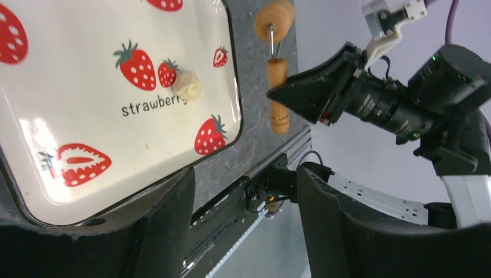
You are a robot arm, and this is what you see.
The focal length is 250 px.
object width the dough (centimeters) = 3.8
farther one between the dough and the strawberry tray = dough
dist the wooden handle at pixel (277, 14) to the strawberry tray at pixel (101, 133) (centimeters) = 24.5
